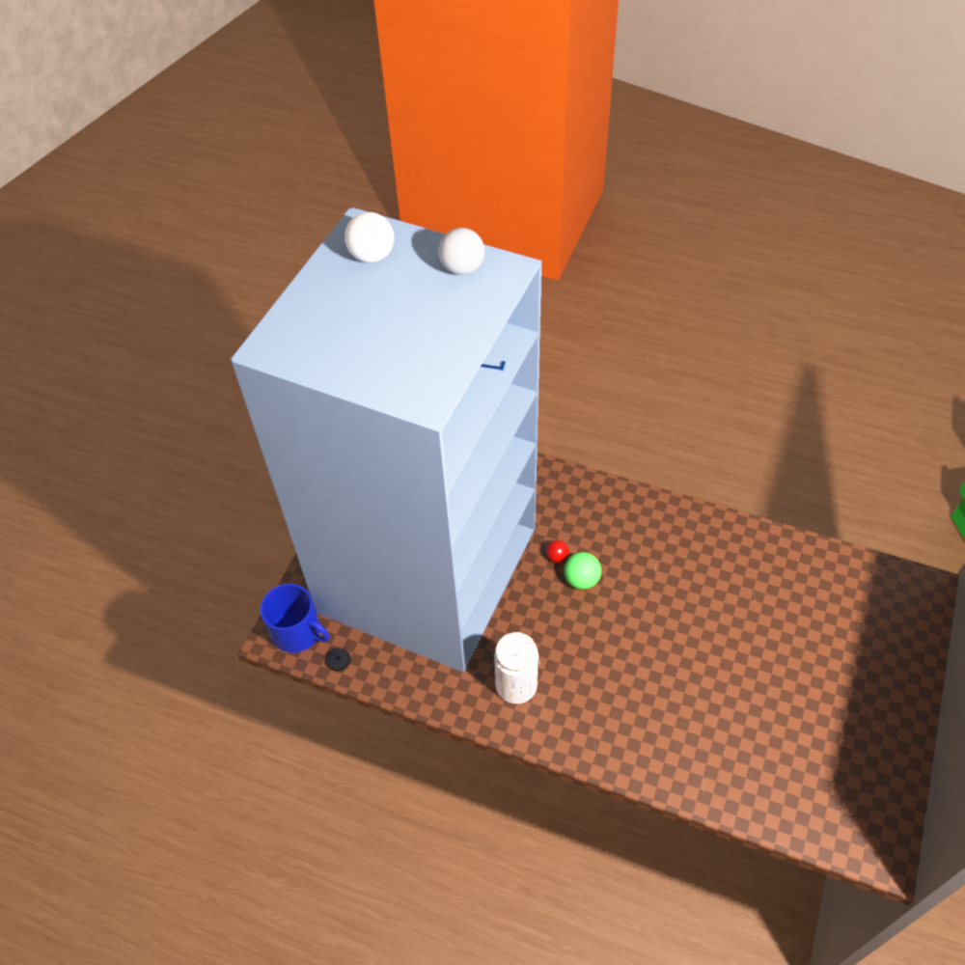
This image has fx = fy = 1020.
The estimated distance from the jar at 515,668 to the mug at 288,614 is 0.47 m.
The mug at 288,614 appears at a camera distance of 1.87 m.
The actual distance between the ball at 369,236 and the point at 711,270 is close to 2.26 m.
